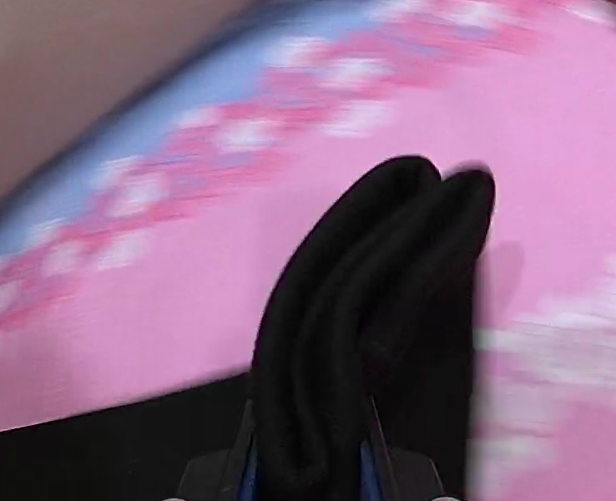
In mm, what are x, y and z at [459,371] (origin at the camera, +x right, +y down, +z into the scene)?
(61, 48, 195)

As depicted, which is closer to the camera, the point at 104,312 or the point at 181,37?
the point at 104,312

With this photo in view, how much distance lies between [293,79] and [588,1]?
0.237m

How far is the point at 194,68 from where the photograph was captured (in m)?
0.471

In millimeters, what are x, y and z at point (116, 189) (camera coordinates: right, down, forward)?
(-169, -56, 429)

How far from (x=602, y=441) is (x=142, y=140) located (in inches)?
16.90

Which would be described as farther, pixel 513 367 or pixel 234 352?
pixel 234 352

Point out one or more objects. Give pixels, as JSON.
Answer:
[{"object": "pants", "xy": [380, 256]}]

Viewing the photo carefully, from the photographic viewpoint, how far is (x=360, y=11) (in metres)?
0.401

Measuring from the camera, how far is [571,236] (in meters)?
0.214

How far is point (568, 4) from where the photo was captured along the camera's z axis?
0.306 meters

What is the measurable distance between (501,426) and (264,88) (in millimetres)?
319

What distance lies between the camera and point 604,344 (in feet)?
0.581

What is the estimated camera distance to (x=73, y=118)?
0.454 metres

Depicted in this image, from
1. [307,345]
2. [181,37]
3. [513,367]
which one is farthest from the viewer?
[181,37]

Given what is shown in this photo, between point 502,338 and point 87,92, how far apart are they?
0.410 m

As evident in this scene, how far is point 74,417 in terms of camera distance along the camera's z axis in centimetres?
28.7

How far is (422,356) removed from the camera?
7.82 inches
